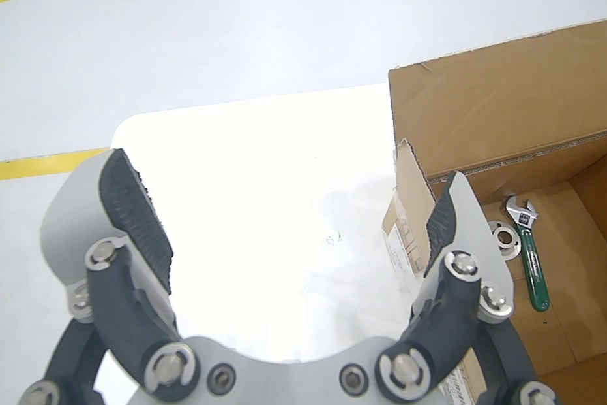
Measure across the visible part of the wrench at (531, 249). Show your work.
Real span ≈ 13.8 cm
Edges: (519, 206), (548, 309)
Apparent span = sqrt((548 - 519)^2 + (309 - 206)^2) = 107 px
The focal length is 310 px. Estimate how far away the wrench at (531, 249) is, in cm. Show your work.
Depth = focal length * real span / apparent span = 310 * 13.8 / 107 = 40.0 cm
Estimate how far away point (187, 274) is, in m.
0.469
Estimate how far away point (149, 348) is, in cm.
6.5
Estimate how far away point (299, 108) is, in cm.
57.9
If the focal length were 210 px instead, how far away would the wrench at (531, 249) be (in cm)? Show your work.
Depth = focal length * real span / apparent span = 210 * 13.8 / 107 = 27.1 cm
